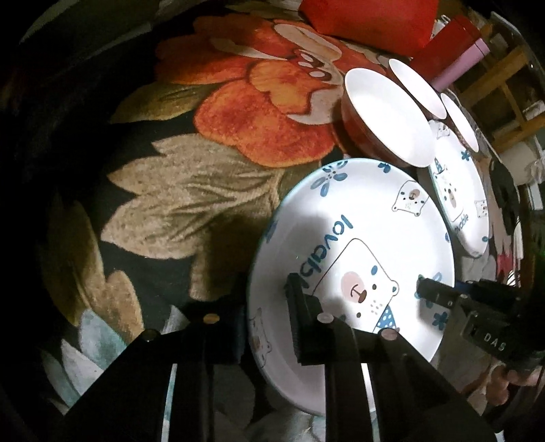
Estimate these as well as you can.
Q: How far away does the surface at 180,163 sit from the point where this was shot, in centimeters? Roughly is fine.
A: The depth is 14 centimeters.
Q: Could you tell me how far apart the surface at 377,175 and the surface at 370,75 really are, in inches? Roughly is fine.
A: Roughly 4 inches in a straight line.
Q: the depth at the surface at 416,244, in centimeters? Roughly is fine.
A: Close to 16 centimeters.
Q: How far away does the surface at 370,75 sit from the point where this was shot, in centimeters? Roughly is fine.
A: Looks like 15 centimeters.
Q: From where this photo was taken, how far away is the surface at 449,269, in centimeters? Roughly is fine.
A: Around 14 centimeters.
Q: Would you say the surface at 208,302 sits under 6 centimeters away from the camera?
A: nope
